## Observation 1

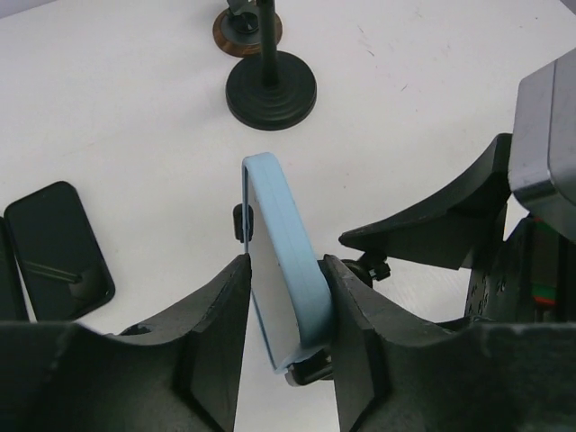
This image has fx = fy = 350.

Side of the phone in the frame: left.
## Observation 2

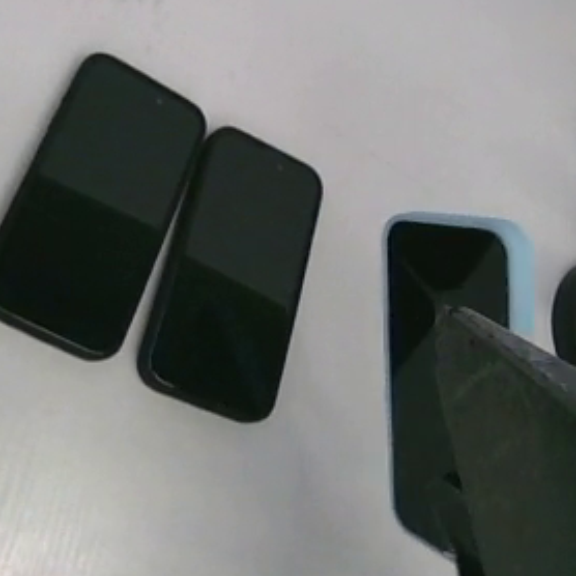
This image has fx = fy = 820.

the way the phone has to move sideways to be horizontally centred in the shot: right.
